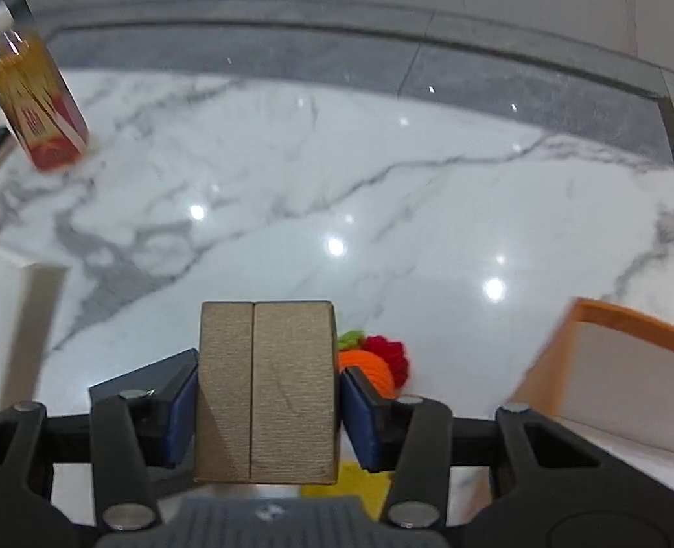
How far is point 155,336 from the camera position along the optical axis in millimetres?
304

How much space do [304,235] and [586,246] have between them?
20.3 cm

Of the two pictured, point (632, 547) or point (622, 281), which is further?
point (622, 281)

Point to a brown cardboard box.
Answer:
[268,388]

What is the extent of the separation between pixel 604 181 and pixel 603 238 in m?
0.061

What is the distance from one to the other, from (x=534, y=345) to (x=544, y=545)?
23.9cm

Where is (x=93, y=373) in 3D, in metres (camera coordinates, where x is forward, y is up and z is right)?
(0.288, -0.068, -0.160)

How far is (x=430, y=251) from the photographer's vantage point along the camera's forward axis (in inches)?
12.71

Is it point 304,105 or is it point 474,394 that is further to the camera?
point 304,105

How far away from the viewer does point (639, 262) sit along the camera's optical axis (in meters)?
0.295

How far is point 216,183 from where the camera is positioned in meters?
0.384

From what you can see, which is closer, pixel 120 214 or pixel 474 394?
pixel 474 394

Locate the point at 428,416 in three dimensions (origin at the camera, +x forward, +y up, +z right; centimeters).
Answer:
(9.2, -2.8, 1.8)

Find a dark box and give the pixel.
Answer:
(144, 384)

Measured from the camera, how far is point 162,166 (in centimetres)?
40.5

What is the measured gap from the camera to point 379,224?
34.1 centimetres

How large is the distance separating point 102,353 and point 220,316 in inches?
8.60

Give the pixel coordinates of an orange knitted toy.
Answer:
(374,358)

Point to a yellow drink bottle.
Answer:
(34,102)

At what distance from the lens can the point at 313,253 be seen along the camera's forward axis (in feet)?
1.088

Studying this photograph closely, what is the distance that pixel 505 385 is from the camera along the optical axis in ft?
0.855
